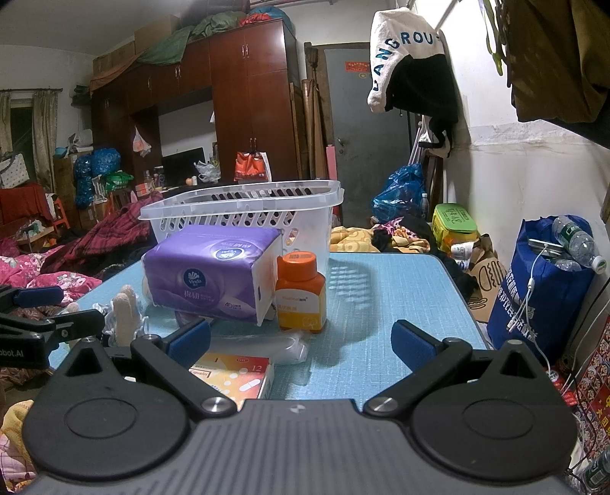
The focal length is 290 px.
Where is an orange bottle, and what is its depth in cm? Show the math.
Location: (299, 288)
Opposite edges: (276, 292), (325, 292)
Size in the image = 325 - 276 = 49 px
Physical size ≈ 4.7 cm
Depth = focal length · physical size / size in the image = 290 · 4.7 / 49 = 27.8 cm
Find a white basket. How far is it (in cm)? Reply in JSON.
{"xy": [299, 208], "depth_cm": 31.4}
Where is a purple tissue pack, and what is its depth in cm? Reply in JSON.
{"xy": [208, 270], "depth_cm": 23.2}
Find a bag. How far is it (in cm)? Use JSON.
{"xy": [401, 196], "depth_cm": 155.5}
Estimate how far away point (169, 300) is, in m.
0.26
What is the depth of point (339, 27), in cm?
231.0
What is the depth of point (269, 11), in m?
2.05
